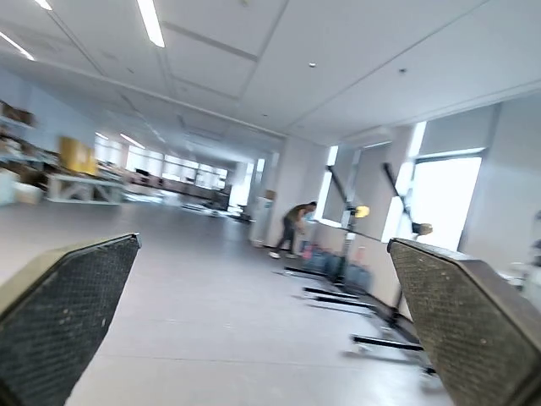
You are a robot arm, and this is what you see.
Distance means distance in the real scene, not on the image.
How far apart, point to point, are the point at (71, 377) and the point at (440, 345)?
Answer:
4.0 inches
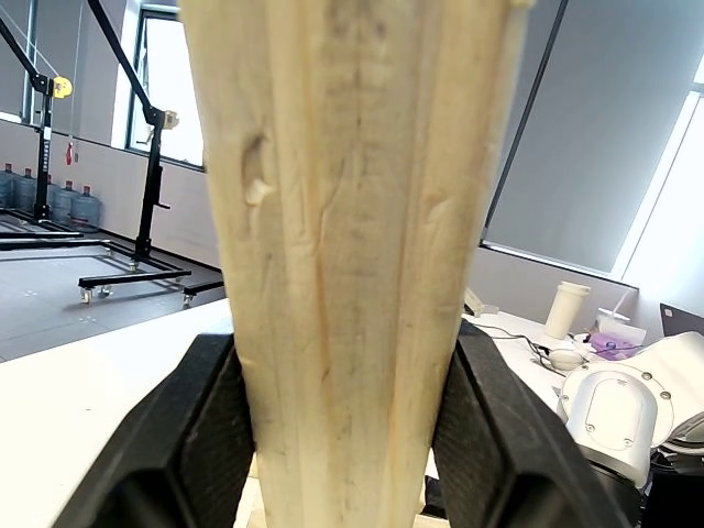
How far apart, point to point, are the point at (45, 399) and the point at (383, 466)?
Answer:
16.2 inches
